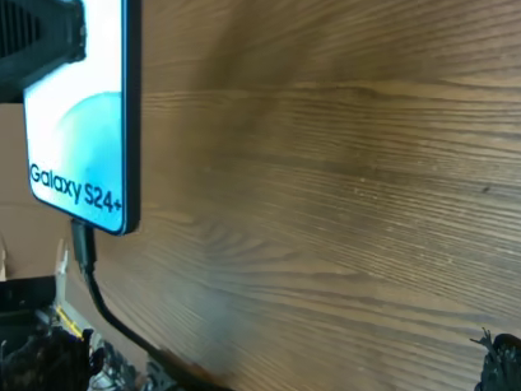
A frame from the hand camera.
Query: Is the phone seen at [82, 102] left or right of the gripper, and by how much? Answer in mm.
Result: Left: 81 millimeters.
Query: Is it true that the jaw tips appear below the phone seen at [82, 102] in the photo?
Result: Yes.
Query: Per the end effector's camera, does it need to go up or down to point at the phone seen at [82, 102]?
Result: Up.
